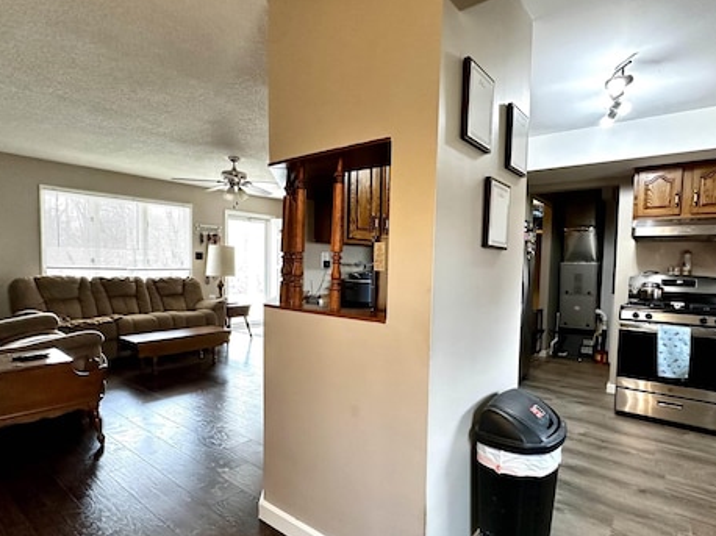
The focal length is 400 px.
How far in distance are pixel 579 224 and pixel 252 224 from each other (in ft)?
18.6

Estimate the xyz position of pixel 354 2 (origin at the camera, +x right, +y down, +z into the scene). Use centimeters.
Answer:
(0, -104, 164)

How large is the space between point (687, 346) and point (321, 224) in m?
3.05

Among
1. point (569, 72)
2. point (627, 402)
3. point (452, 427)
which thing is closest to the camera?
point (452, 427)

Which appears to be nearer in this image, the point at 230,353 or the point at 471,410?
the point at 471,410

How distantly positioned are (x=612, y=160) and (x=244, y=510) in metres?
3.84

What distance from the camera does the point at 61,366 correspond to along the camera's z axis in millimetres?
2784

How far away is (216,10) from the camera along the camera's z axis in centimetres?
219

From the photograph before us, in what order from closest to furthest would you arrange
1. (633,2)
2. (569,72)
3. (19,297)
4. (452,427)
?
(452,427) → (633,2) → (569,72) → (19,297)

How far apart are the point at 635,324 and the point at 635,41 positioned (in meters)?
2.22

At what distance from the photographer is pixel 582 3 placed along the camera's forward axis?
6.20 ft

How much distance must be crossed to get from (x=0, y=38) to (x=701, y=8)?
382 centimetres

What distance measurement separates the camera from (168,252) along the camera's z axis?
21.9ft

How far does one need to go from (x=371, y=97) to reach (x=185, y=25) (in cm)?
143

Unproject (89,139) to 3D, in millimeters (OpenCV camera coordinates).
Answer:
(-2819, -1342, 4609)

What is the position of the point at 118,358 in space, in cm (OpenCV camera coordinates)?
(-302, 118, 532)

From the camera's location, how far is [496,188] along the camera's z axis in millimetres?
1700

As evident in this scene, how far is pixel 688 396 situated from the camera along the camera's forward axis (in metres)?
2.98

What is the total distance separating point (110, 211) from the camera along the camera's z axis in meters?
6.10

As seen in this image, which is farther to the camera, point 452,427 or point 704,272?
point 704,272

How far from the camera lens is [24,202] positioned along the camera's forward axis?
539 cm

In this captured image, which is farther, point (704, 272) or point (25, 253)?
point (25, 253)

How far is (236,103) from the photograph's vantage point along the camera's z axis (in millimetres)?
3444
